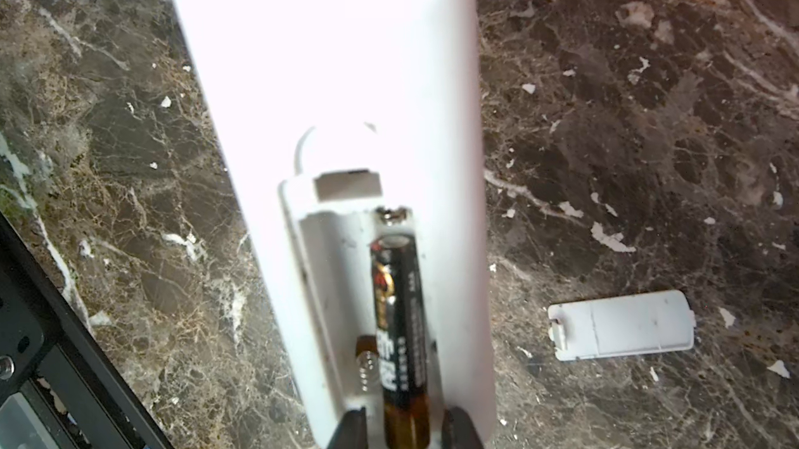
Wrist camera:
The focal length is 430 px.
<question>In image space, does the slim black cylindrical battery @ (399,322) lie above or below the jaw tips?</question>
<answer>above</answer>
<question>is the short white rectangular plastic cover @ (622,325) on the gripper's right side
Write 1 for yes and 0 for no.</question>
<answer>1</answer>
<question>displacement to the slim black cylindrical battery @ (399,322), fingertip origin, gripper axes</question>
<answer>1 mm right; 27 mm up; 4 mm forward</answer>
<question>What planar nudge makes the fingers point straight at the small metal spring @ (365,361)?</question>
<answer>7 mm left; 10 mm up</answer>
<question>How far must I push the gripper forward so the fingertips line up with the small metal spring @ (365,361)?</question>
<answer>around 10 mm</answer>
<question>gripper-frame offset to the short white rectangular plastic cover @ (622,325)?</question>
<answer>106 mm right; 56 mm down; 89 mm forward</answer>
